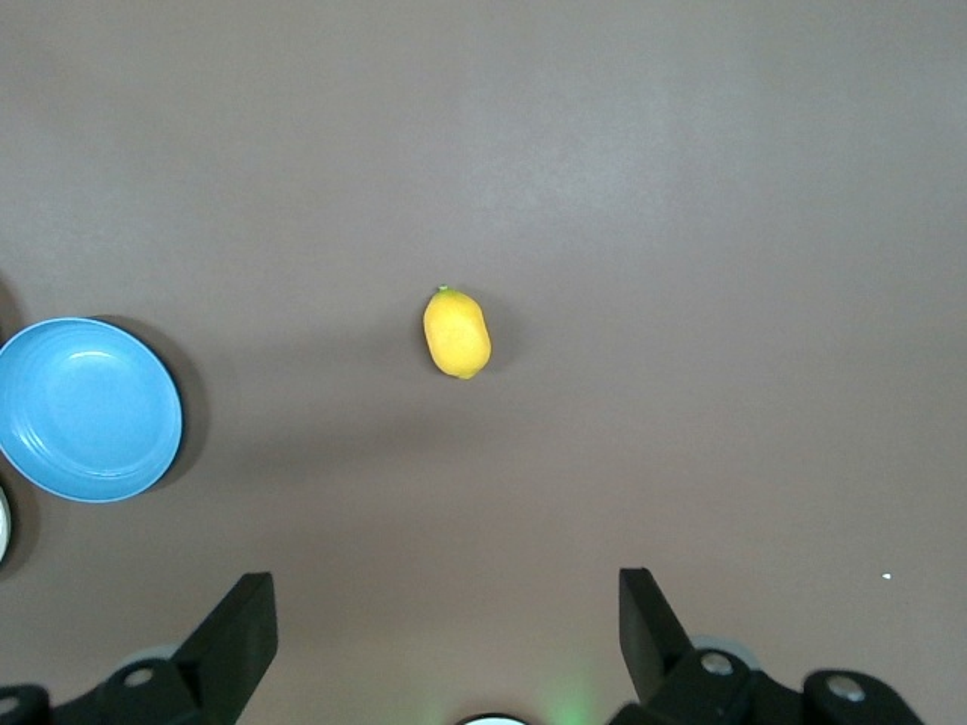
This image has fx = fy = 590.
I'd like to know the width of the lemon near (x=455, y=325).
A. 55 mm
B. 35 mm
A.
Give me the longest visible dimension of the lemon near (x=455, y=325).
A. 61 mm
B. 40 mm
C. 93 mm
C.
need distance the blue plate near (x=88, y=399) to the lemon near (x=455, y=325)
A. 614 mm
B. 401 mm
C. 941 mm
D. 1442 mm
B.
